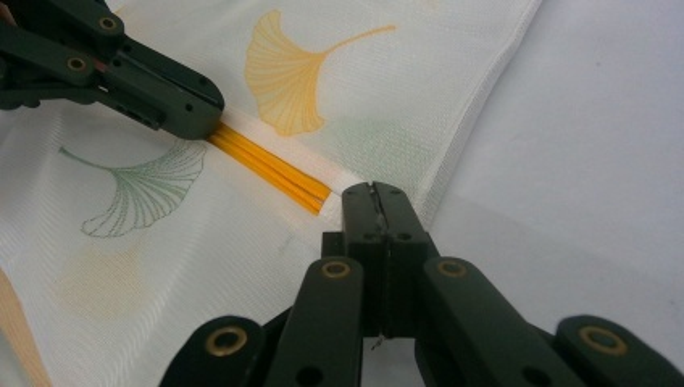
(1) Point column 284, row 215 is how far from the camera (centimetres)? Tell me briefly.
Solution: It's about 10.7cm away.
(2) Given point column 526, row 189 and point column 25, row 278, return the one farther from the camera. Tell me briefly.
Solution: It would be point column 25, row 278.
(3) Point column 615, row 215: more than 18cm from the lens or not?
Solution: no
(4) Estimate the distance from the camera to point column 310, row 289. In centimetres, please. Tell me briefly.
Solution: Somewhere near 6.3cm.
(5) Can you tell how far point column 423, row 133 is from the camera (centimetres)? Tell me briefly.
Solution: Somewhere near 11.8cm.
(6) How far is point column 284, row 215 from point column 310, row 289 (centimetres)? Tell me briefly.
Solution: Somewhere around 4.7cm.
(7) Would you say point column 133, row 128 sits under 9.9cm away from the camera?
Solution: no
